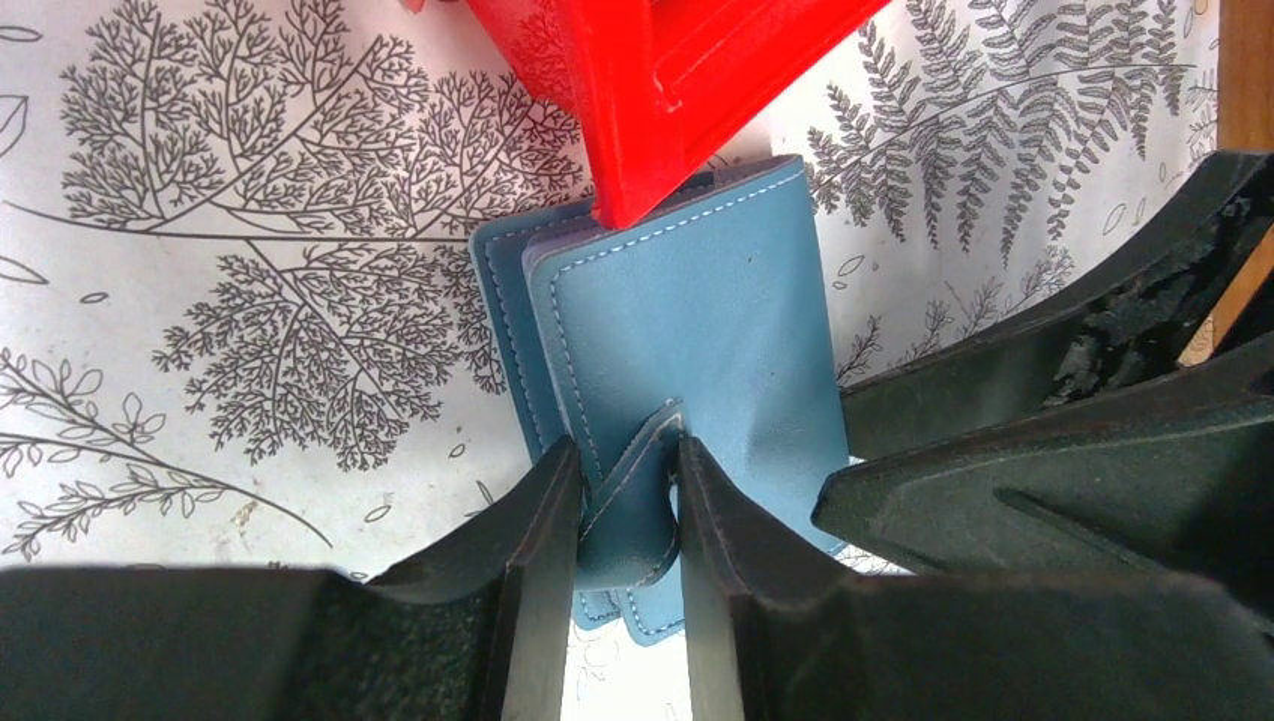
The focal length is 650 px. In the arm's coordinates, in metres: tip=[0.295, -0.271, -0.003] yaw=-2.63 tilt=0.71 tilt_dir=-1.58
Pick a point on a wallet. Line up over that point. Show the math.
Wallet: at (661, 316)
Where the gripper would land: (630, 448)
Offset right in the image: about 0.002 m
Offset up in the image: about 0.034 m
Image right, in the arm's axes = (cos(yaw), sin(yaw)) = (cos(-2.63), sin(-2.63)) = (-0.872, -0.490)
Image up, in the arm's axes = (-sin(yaw), cos(yaw)) = (0.490, -0.872)
Move = offset right * image right + offset up * image up = 0.002 * (-0.872, -0.490) + 0.034 * (0.490, -0.872) = (0.015, -0.031) m
Goal = tip + move = (0.295, -0.271) + (0.015, -0.031) = (0.310, -0.302) m
Distance to move = sqrt(0.015^2 + (-0.031)^2) = 0.034 m
Lined up before the move (within 0.02 m)? 0.034 >= 0.02, so no
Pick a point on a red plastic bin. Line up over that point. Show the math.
Red plastic bin: at (666, 71)
Where the gripper would land: (630, 448)
Offset right in the image: about -0.009 m, after correcting for the viewing angle (in raw pixels, the point is right of the landing spot)
Offset up in the image: about 0.075 m
Image right, in the arm's axes = (cos(yaw), sin(yaw)) = (cos(-2.63), sin(-2.63)) = (-0.872, -0.490)
Image up, in the arm's axes = (-sin(yaw), cos(yaw)) = (0.490, -0.872)
Move = offset right * image right + offset up * image up = -0.009 * (-0.872, -0.490) + 0.075 * (0.490, -0.872) = (0.045, -0.061) m
Goal = tip + move = (0.295, -0.271) + (0.045, -0.061) = (0.340, -0.332) m
Distance to move = sqrt(0.045^2 + (-0.061)^2) = 0.076 m
Lined up before the move (within 0.02 m)? 0.076 >= 0.02, so no
